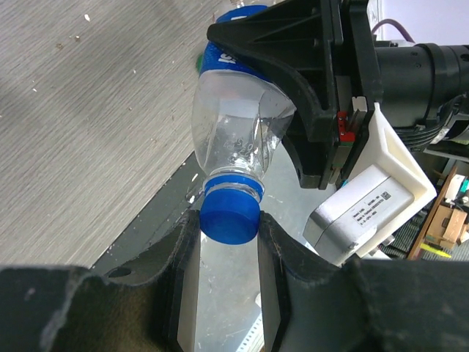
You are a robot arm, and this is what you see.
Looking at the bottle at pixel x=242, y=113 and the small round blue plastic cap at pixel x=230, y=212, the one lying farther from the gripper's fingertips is the bottle.
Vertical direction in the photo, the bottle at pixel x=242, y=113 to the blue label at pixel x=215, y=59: up.
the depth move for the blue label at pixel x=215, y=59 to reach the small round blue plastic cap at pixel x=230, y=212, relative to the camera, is closer
